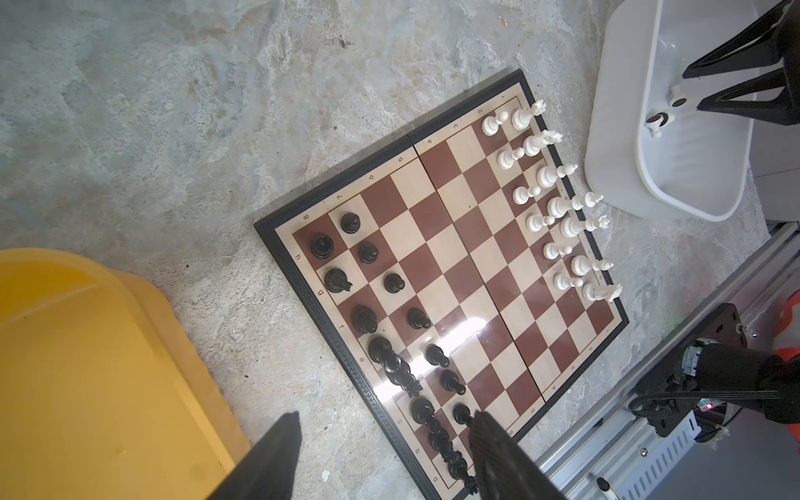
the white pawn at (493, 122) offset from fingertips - Right by 4.1 in, then up by 3.3 in, then forward by 8.9 in
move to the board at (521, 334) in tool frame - Right by 5.4 in, then down by 3.6 in, then forward by 6.2 in
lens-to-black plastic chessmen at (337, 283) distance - 8.0 in
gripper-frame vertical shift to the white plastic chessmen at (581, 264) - Down by 1.6 in
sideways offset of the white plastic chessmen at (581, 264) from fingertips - Right by 8.2 in
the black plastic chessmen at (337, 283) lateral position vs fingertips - Left by 1.3 in
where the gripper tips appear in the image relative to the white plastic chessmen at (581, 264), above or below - Below
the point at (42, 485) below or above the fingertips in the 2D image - Below
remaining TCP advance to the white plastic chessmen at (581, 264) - 7.7 in
